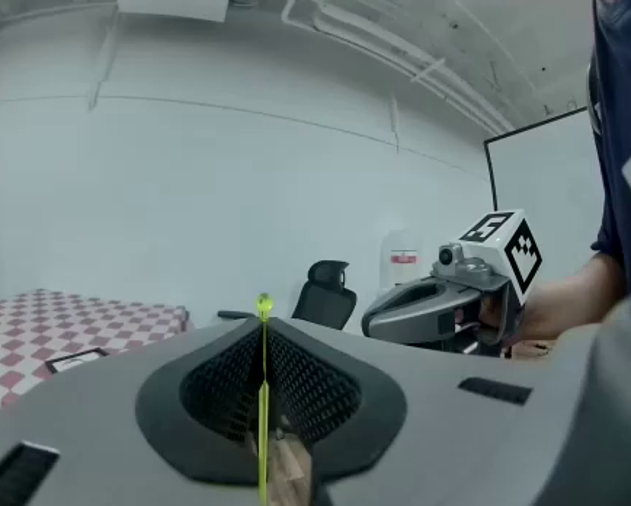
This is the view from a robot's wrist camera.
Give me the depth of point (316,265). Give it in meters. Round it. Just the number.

1.42

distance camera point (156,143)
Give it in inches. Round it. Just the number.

41

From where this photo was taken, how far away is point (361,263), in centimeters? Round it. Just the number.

181

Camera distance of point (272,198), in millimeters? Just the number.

1438

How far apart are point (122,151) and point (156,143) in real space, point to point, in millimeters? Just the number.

233

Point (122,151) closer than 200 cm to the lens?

yes

